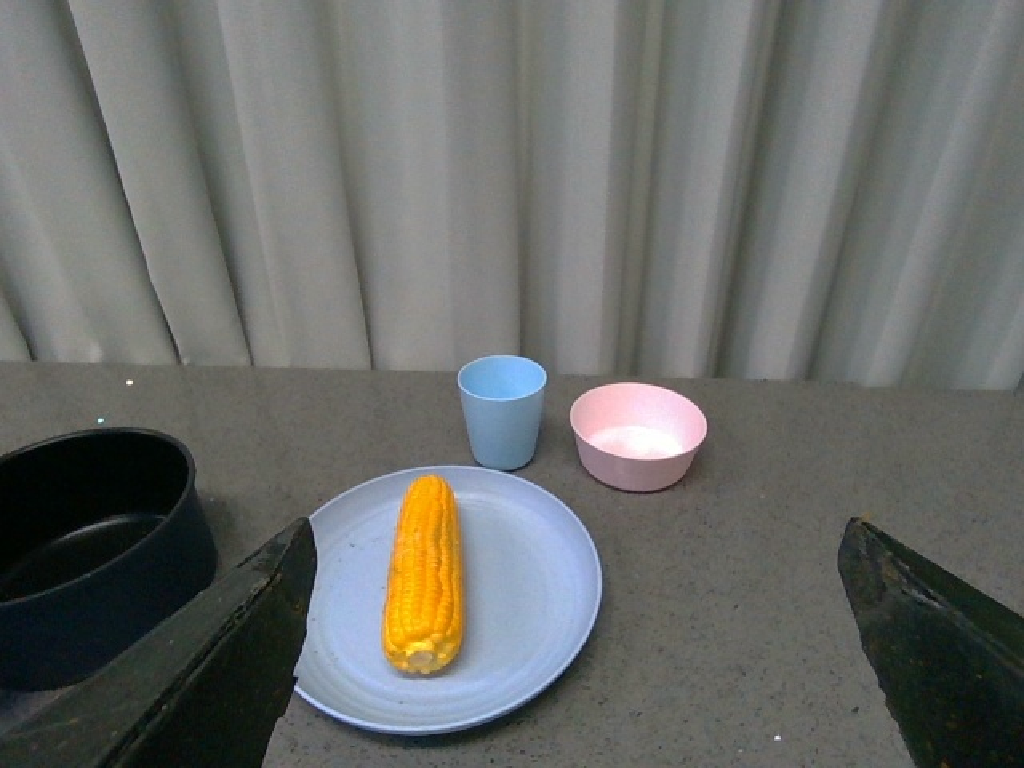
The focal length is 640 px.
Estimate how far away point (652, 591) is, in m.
0.451
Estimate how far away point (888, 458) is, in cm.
58.5
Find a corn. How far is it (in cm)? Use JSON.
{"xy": [421, 632], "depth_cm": 36.8}
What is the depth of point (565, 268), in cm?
68.3
